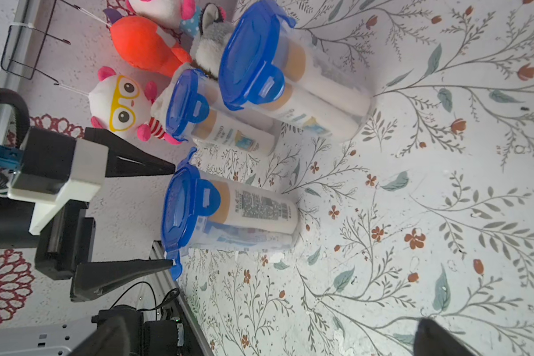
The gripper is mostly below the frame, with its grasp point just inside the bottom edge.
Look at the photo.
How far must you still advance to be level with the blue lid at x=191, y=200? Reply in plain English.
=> I'd say 6.9 in.
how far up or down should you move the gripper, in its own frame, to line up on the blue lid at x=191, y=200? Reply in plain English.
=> Shift 2.4 in down.
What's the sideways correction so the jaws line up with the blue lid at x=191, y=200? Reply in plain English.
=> From here, 3.1 in left.
